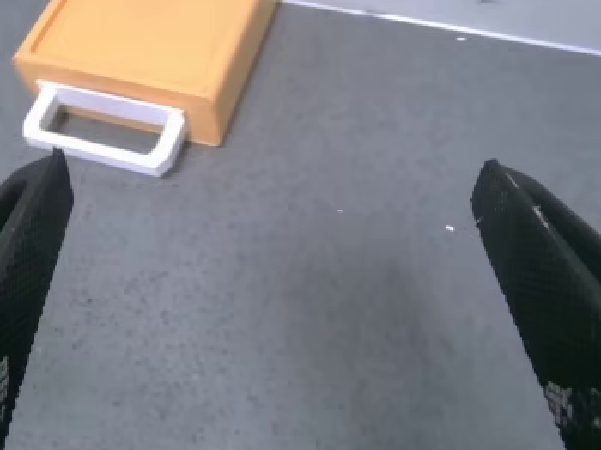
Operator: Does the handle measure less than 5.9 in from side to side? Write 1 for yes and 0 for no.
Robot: 1
